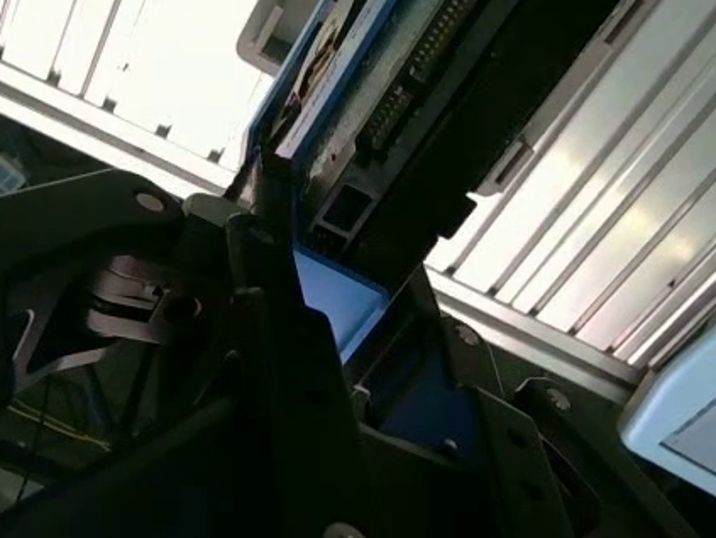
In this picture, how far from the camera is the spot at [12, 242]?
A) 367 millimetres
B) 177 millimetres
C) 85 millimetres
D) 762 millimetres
C

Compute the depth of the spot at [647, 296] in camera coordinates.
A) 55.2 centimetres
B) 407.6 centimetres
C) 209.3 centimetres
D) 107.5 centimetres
A

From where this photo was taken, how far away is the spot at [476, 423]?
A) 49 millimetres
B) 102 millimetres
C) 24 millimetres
B

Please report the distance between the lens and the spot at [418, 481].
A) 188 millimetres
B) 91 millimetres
B

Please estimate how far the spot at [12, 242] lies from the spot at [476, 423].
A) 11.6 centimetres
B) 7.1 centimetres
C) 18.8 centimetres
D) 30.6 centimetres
B

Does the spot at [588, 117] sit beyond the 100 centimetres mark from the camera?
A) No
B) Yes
A

